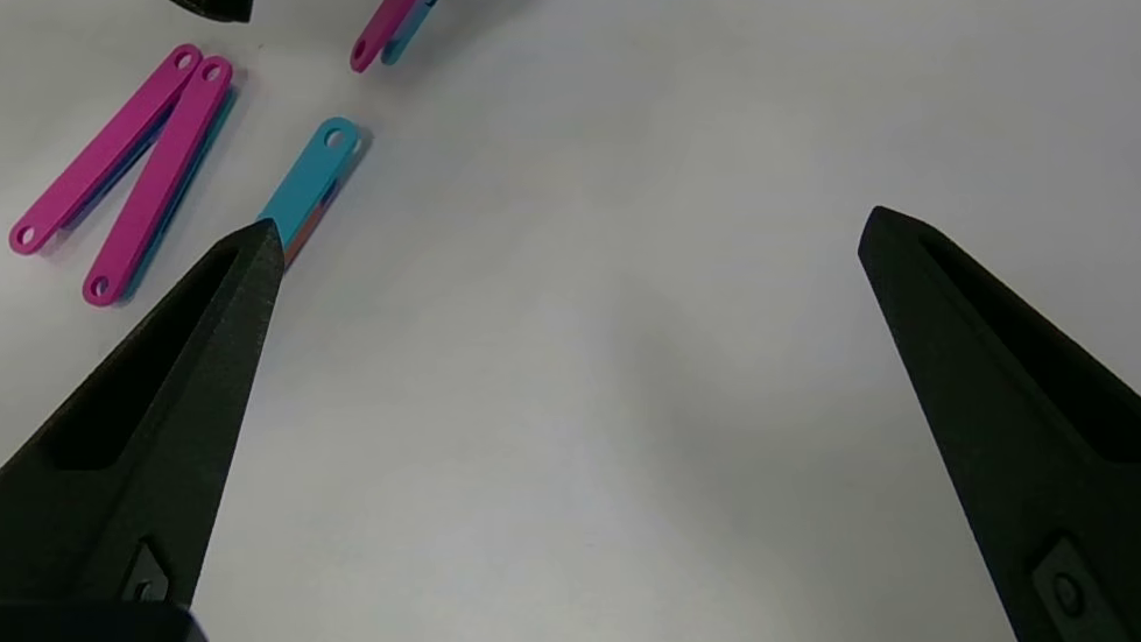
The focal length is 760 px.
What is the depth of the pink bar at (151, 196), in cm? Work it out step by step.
Physical size ≈ 12.8 cm
Opposite edges: (95, 304), (223, 59)
Size in the image = √((223 - 95)² + (304 - 59)²) = 276 px
Depth = focal length × physical size / size in the image = 760 × 12.8 / 276 = 35.2 cm
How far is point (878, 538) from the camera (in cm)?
23.8
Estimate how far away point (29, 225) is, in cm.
35.9
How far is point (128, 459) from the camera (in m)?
0.077
